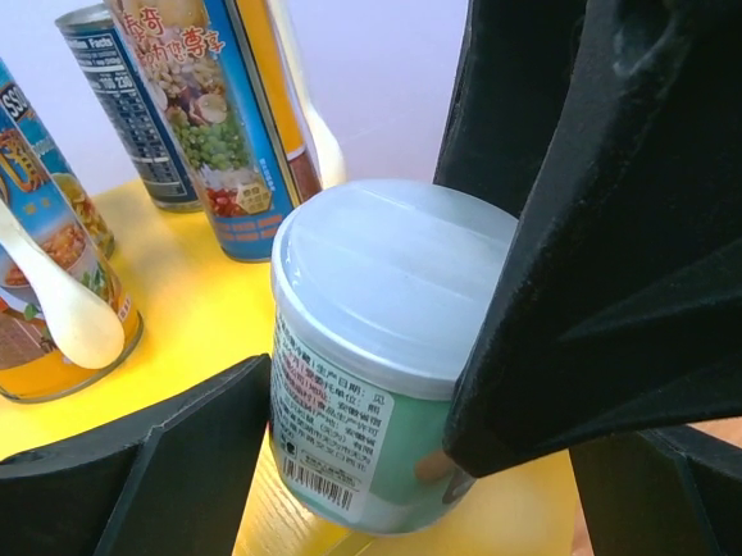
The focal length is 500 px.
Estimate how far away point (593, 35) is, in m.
0.05
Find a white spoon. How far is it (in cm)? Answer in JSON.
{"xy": [86, 332], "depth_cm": 19.7}
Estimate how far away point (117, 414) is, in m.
0.20
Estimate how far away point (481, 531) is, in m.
0.22
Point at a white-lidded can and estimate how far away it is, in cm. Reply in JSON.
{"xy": [386, 269], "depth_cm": 10.0}
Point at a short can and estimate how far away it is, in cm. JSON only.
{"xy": [35, 372], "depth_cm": 20.0}
